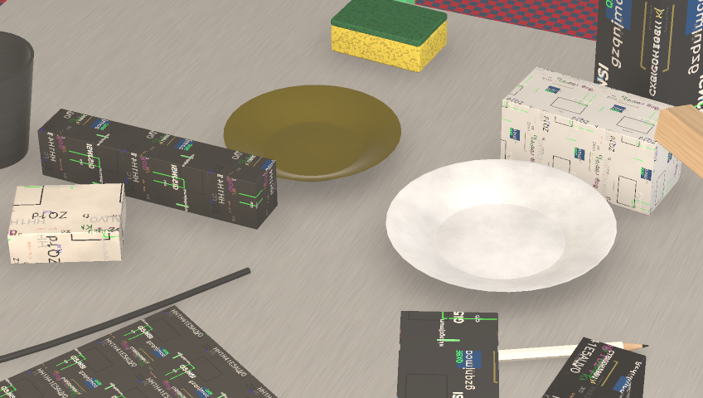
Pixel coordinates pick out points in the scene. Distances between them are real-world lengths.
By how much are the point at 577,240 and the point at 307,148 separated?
0.257 m

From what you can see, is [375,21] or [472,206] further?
[375,21]

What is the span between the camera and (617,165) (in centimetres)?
163.5

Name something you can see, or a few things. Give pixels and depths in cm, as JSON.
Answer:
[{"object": "box", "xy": [160, 167], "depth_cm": 164.3}]

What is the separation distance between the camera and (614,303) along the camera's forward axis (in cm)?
154.9

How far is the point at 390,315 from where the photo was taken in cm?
154.1

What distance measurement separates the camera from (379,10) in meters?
1.859

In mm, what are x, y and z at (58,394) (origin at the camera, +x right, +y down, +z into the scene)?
(-201, 134, 1397)

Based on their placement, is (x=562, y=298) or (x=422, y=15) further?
(x=422, y=15)

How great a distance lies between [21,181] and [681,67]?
555mm

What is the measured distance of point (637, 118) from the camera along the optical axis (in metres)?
1.636

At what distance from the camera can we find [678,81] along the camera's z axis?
169.6 cm

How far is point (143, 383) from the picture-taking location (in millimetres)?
1406

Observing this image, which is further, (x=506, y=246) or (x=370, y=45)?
(x=370, y=45)

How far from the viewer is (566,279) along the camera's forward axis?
1540 millimetres

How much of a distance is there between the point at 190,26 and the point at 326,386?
0.541 m

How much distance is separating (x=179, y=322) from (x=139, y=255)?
160 mm

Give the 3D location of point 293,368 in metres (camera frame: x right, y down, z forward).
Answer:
(-0.043, 0.124, 1.490)
